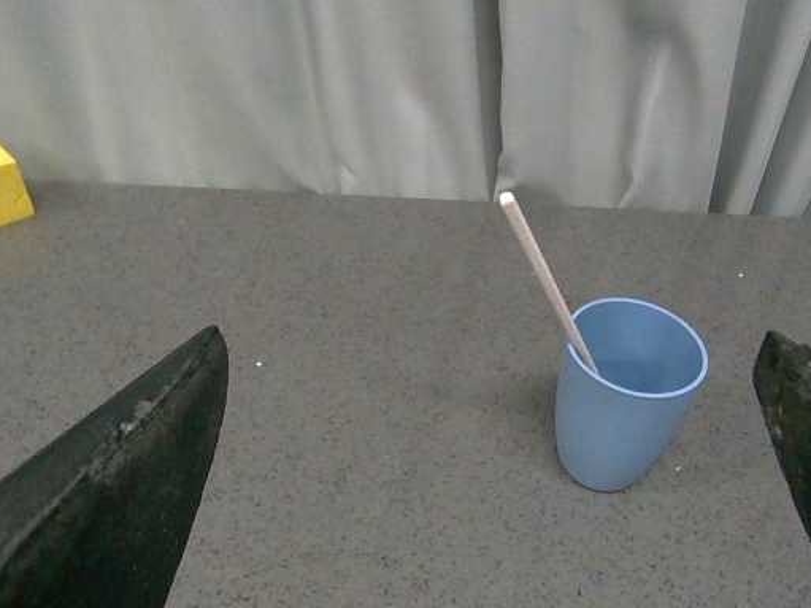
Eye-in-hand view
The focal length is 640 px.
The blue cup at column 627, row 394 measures 7 cm across.
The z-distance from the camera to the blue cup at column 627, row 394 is 32 cm.
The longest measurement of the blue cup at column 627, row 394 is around 12 cm.
